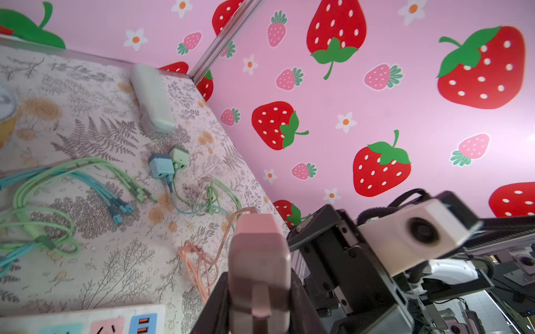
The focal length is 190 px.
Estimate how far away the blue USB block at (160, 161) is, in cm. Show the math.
Physical span ≈ 5.0 cm
Edges: (158, 153), (164, 177)
Span in pixels = √((164 − 158)² + (177 − 153)²) = 25 px
Distance = focal length × physical span / span in pixels = 190 × 5.0 / 25 = 38.0 cm
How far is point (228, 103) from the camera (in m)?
0.762
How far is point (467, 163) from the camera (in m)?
0.551
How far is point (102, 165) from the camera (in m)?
0.337
